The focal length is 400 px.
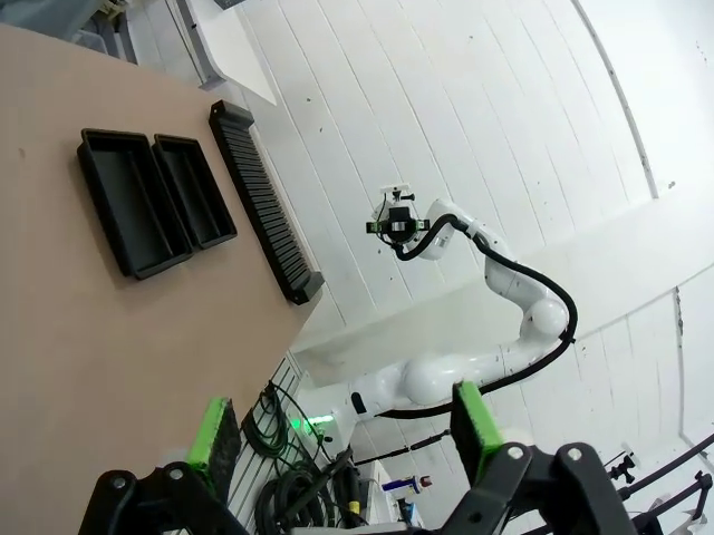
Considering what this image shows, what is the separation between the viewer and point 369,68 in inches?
73.60

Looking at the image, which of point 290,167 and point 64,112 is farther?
point 290,167

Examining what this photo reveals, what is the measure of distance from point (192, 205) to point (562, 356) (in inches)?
83.95

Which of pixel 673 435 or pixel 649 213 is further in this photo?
pixel 673 435

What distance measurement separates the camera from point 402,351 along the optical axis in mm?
2080

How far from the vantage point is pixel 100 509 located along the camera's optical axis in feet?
0.244

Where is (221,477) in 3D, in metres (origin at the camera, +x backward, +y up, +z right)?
(-0.111, -0.065, -0.042)

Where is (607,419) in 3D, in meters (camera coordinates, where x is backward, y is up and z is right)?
(-2.135, -0.953, 1.628)

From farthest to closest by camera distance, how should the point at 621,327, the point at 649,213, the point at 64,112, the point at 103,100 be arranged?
the point at 621,327
the point at 649,213
the point at 103,100
the point at 64,112

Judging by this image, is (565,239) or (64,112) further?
(565,239)

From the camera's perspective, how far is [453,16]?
1.754 meters

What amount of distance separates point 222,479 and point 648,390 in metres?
2.830

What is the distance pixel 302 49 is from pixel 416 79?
614 mm

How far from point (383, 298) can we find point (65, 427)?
6.209 ft

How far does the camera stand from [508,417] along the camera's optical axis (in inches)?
86.76

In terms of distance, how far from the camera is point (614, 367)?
2038 millimetres

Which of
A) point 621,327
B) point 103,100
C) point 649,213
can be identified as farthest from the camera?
point 621,327

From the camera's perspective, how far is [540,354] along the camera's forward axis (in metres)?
0.879

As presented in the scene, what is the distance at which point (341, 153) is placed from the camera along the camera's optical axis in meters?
1.982

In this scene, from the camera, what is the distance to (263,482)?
732 millimetres

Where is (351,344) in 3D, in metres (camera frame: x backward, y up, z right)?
(-2.115, -0.385, -0.019)

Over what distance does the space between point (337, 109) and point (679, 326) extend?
239.0 cm

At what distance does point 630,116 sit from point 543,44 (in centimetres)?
61.5
